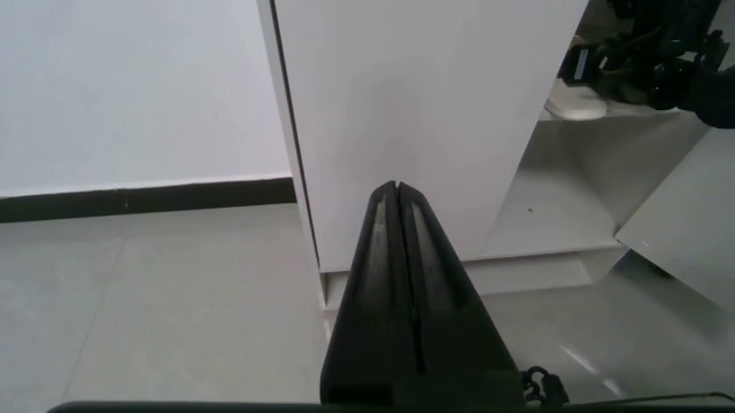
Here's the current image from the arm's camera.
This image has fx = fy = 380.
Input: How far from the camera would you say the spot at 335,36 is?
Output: 24.5 centimeters
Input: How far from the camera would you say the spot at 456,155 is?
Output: 33.8 centimeters
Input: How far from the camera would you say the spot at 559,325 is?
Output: 55.2 centimeters
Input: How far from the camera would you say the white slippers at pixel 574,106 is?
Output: 36.7 centimeters
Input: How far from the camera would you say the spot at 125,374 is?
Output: 50.4 centimeters
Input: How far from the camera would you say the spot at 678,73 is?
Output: 29.9 centimeters
